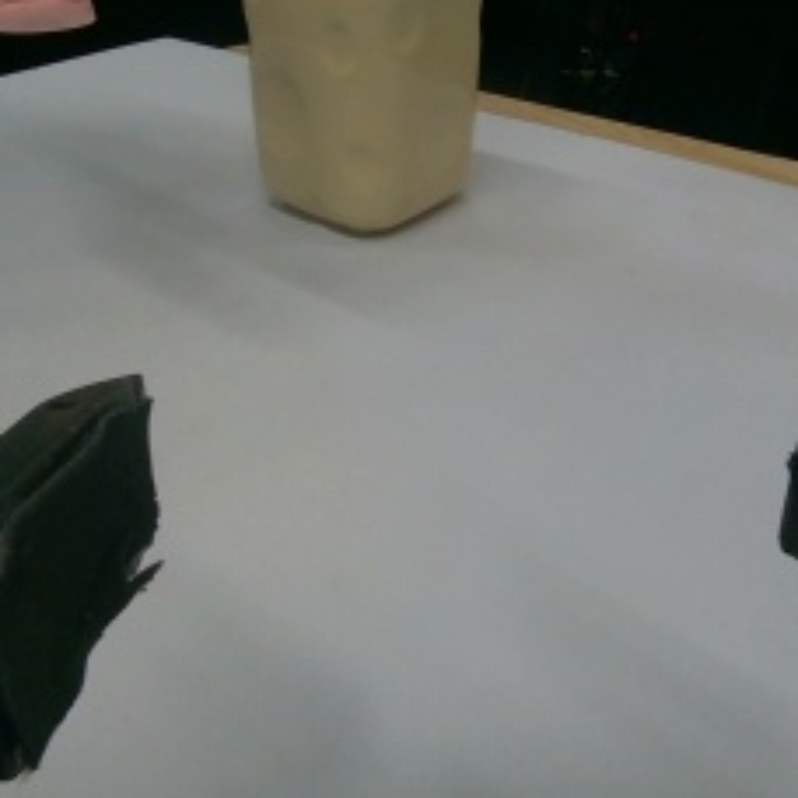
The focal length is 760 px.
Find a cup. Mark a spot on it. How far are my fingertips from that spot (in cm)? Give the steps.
Where the fingertips would meet: pixel (450, 421), depth ≈ 11.2 cm
Cup: pixel (362, 22), depth ≈ 28.7 cm
Ahead = object depth − fingertip depth = 28.7 − 11.2 = 17.5 cm
Right of the fingertips ≈ -2.0 cm
Down from the fingertips ≈ -14.1 cm
Total distance = √(ahead² + right² + down²) = √(17.5² + (-2.0)² + (-14.1)²) = 22.6 cm
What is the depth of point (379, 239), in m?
0.34
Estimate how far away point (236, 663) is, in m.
0.17
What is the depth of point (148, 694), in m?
0.17
